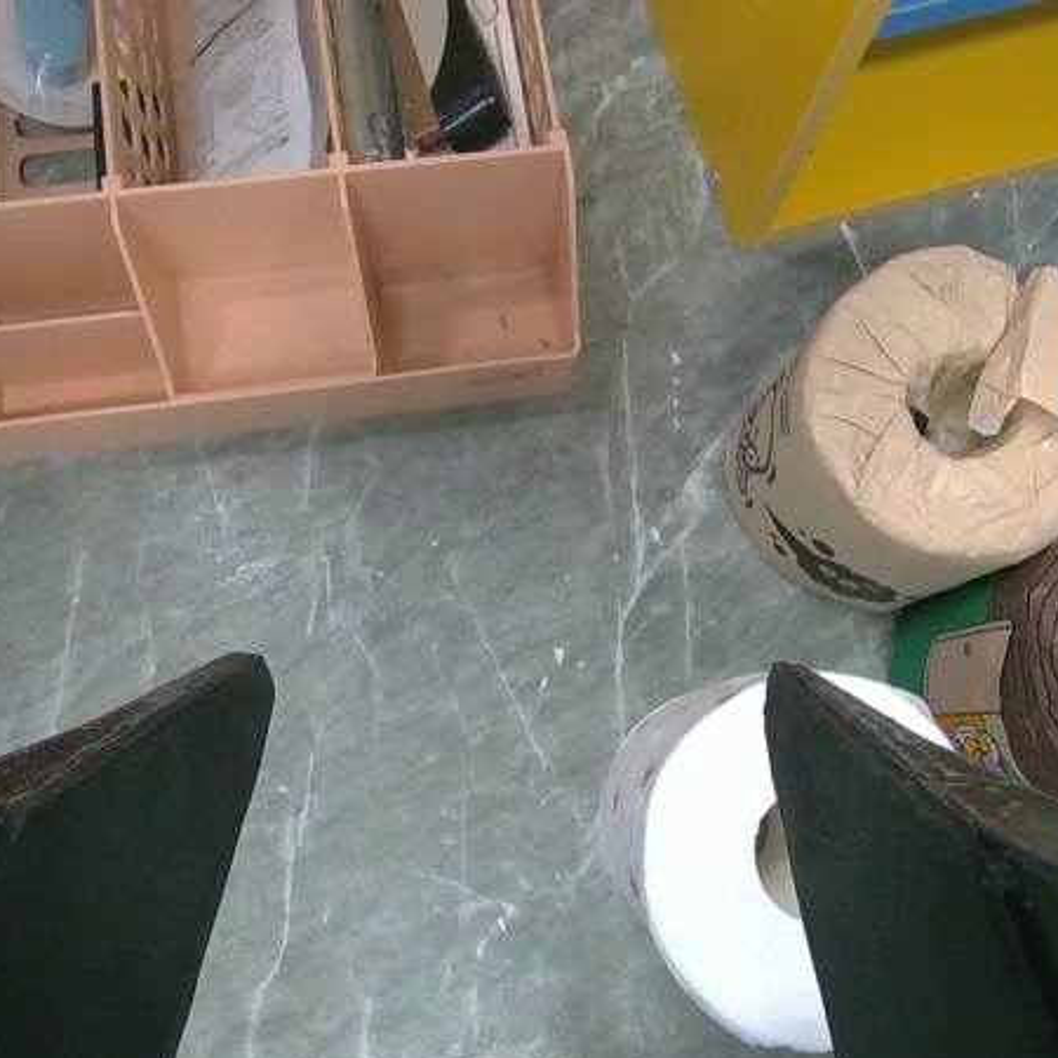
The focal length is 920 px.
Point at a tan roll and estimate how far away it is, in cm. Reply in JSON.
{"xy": [864, 506], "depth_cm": 29.6}
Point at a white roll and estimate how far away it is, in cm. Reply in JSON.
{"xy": [685, 800], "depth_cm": 27.3}
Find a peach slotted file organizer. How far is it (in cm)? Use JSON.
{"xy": [90, 358], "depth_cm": 37.4}
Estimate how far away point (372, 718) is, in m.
0.384
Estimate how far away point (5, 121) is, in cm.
41.2
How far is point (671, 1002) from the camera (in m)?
0.372
